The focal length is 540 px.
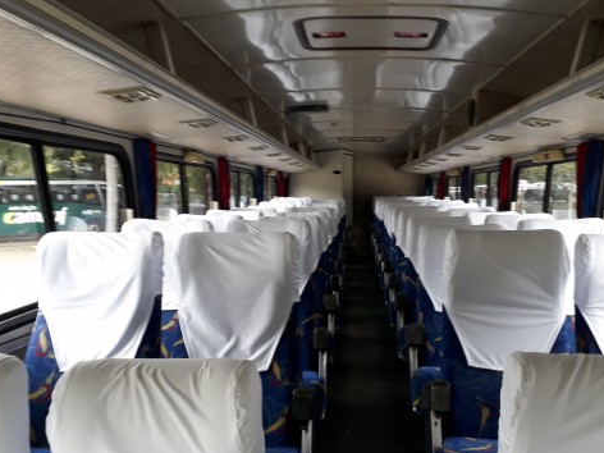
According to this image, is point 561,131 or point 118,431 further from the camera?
point 561,131

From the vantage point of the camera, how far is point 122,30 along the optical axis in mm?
3564

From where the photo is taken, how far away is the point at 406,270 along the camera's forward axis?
5.15m

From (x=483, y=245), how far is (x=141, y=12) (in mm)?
2534

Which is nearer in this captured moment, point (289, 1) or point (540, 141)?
point (289, 1)

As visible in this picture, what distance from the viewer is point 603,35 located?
3381 mm

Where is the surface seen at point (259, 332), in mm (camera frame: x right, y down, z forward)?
(-214, 534, 2702)

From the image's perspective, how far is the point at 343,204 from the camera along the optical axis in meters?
14.2

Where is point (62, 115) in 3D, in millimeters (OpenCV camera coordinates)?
(-1941, -893, 4575)

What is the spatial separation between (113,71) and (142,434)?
2102mm

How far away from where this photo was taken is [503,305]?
104 inches

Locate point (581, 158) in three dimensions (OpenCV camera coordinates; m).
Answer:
(3.13, -0.77, 5.82)

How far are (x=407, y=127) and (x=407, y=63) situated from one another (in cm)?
498

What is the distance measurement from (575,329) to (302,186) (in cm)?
1441

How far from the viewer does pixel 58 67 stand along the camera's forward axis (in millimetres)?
2760

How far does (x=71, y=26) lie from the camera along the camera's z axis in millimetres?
2164

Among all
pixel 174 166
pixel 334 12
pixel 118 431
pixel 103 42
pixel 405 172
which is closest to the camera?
pixel 118 431

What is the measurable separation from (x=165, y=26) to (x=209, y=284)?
1.98 m

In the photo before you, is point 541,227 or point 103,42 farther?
point 541,227

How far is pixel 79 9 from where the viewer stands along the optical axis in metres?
3.16

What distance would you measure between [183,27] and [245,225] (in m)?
1.66

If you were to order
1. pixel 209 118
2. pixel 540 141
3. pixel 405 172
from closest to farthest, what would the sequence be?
pixel 209 118 → pixel 540 141 → pixel 405 172

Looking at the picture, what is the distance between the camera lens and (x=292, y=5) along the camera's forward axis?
348 cm
